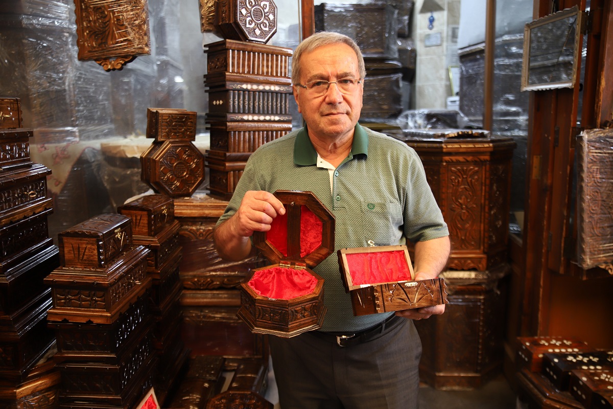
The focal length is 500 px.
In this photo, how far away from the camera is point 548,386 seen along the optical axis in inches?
97.0

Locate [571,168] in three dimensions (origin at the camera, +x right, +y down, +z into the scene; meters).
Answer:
(1.35, -0.18, 2.53)

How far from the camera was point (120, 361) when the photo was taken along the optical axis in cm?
196

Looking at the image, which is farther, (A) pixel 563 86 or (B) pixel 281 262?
(A) pixel 563 86

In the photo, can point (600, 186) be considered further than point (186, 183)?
No

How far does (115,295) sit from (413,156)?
1.27 metres

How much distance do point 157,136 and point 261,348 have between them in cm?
148

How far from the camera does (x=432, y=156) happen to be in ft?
10.2

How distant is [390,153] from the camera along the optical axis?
6.31 feet

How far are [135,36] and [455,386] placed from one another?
3006 mm

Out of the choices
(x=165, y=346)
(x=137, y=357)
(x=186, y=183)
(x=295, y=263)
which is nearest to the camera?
(x=295, y=263)

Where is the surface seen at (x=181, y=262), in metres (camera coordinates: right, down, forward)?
(-0.78, 0.36, 3.09)

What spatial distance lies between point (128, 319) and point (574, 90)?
7.65 ft

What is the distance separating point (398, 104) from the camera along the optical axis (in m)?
4.12

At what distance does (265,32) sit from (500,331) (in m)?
2.53

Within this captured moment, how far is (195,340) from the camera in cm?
316

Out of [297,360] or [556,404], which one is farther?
[556,404]

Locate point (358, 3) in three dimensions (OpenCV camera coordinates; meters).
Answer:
(0.40, -1.56, 3.84)

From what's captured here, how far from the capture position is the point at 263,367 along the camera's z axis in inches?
118

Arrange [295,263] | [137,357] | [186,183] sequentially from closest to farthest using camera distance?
[295,263] → [137,357] → [186,183]

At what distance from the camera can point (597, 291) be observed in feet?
9.50

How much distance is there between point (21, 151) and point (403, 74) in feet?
10.4

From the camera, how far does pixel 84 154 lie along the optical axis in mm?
3670
